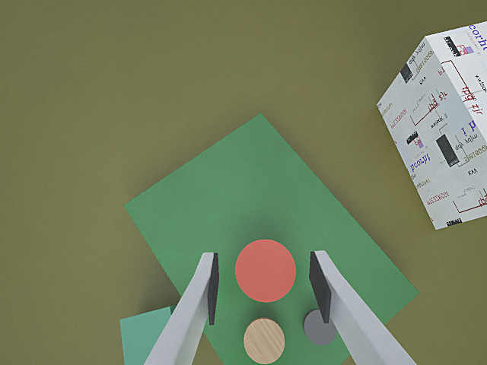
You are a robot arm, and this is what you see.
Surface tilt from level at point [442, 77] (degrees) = 90°
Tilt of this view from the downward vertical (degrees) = 18°
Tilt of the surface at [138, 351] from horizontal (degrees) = 0°
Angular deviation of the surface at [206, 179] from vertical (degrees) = 90°
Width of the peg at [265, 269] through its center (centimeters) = 4 cm
